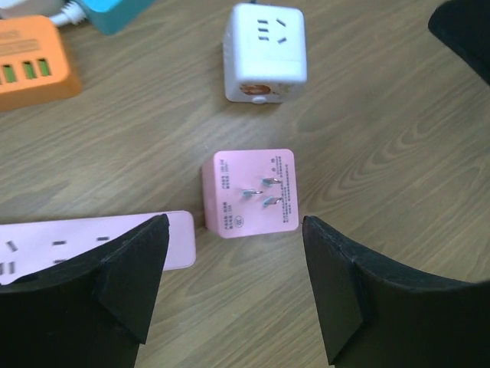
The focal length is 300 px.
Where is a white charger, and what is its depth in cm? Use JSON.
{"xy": [264, 42], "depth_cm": 21.8}
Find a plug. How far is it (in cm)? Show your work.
Position in the image: (249, 185)
Opposite edges: (246, 150), (253, 234)
Apparent size = √((253 − 246)² + (234 − 150)²) = 84 px
Real size ≈ 5.9 cm
Depth = focal length × real size / apparent size = 300 × 5.9 / 84 = 21.1 cm
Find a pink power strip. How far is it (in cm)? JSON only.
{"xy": [33, 247], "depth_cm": 20.1}
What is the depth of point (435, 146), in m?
0.322
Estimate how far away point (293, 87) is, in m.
0.238
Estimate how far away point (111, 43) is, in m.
0.247
